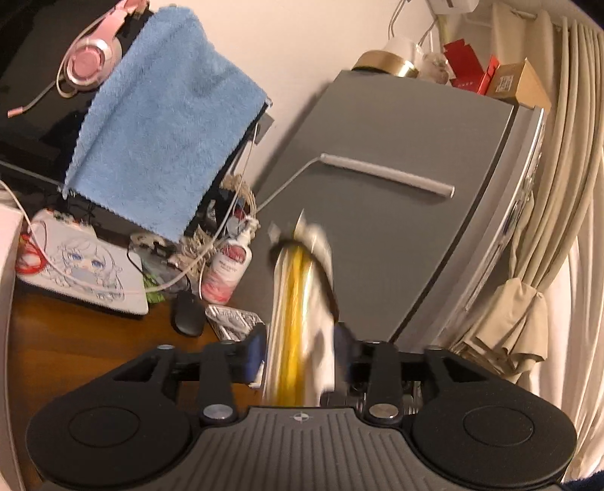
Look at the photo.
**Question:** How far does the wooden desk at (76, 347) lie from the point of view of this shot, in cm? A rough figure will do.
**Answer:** Estimated at 24 centimeters.

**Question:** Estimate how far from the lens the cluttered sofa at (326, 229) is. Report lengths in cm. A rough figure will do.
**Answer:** I'd need a view that shows the cluttered sofa, and this one doesn't.

